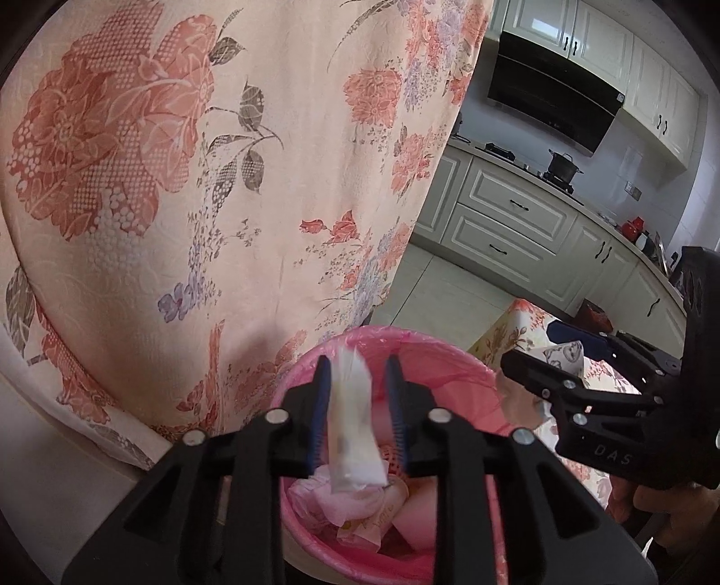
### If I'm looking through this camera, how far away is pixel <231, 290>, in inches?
8.0 inches

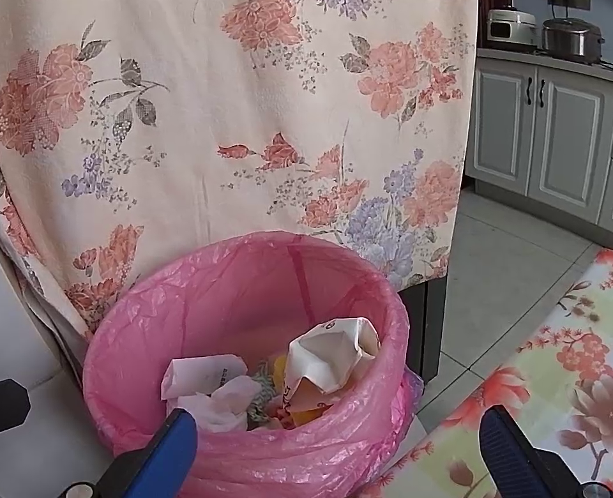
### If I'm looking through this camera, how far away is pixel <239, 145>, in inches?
16.9 inches

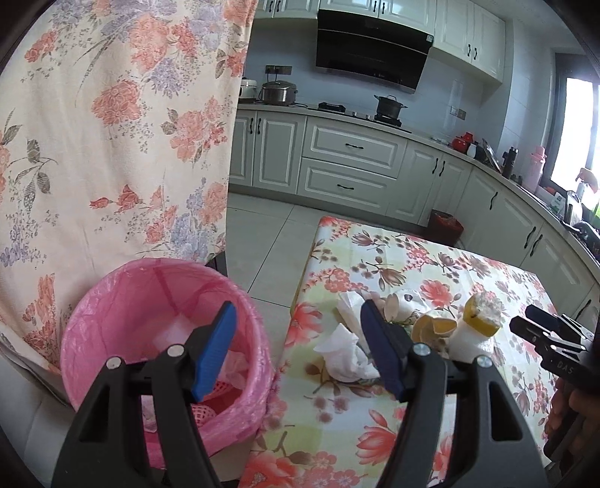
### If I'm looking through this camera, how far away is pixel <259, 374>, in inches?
6.8 inches

